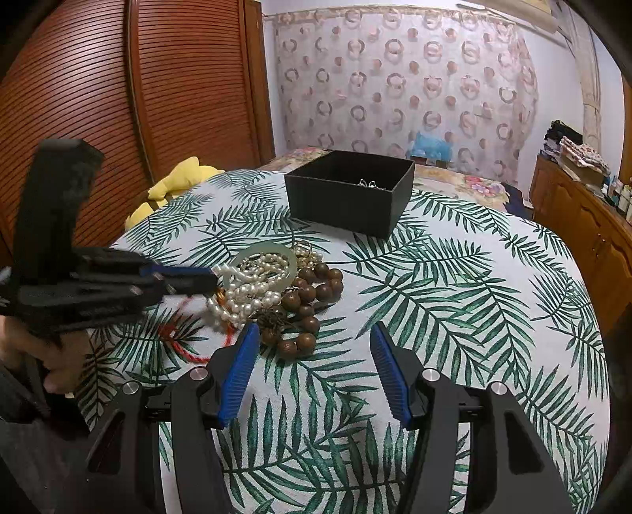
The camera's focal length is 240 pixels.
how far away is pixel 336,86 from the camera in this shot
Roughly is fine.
170 cm

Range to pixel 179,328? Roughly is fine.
18 cm

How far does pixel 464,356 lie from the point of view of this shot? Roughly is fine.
14 cm

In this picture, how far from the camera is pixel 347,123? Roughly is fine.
189 cm

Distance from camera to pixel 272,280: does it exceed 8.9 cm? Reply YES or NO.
YES

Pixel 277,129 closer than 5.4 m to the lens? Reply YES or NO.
YES

